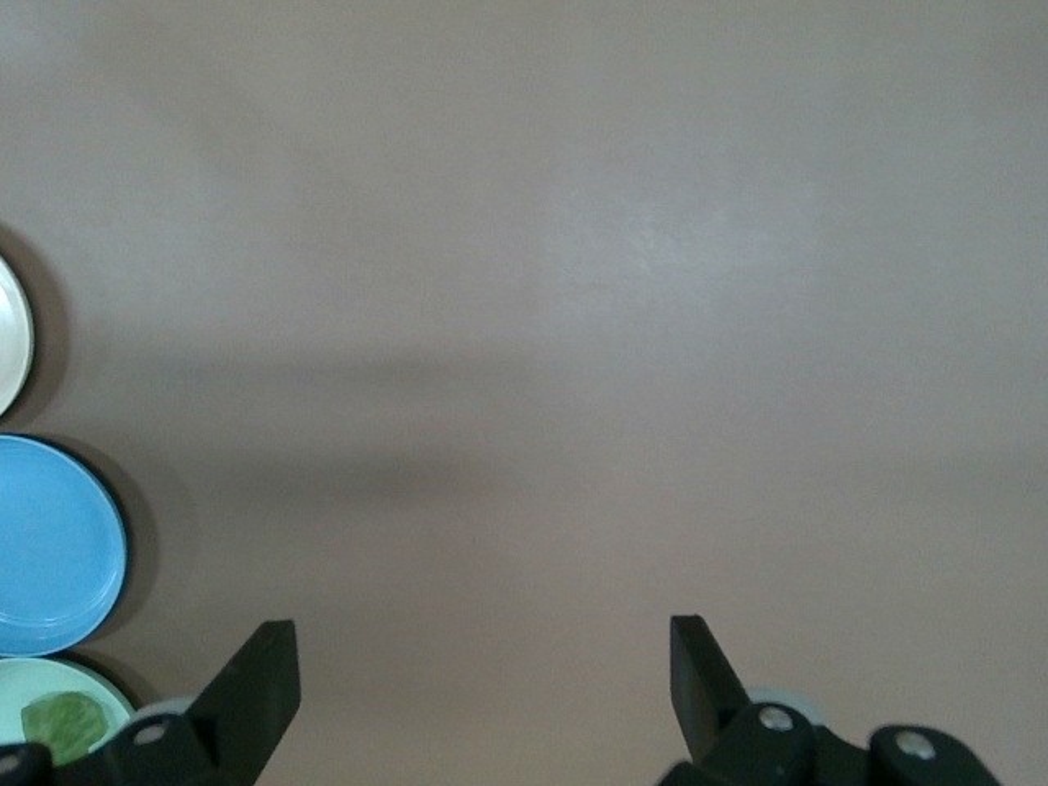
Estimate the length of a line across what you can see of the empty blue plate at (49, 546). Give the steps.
Real size ≈ 17.5 cm
Opposite edges: (64, 452), (64, 649)
Size in the image = 649 - 452 = 197 px
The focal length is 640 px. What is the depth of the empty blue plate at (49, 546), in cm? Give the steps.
Depth = focal length × real size / size in the image = 640 × 17.5 / 197 = 56.9 cm
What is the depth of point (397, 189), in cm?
51.1
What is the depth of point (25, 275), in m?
0.53
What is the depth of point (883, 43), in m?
0.49
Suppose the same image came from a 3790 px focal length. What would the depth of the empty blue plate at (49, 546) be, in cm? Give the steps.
Depth = focal length × real size / size in the image = 3790 × 17.5 / 197 = 336.7 cm
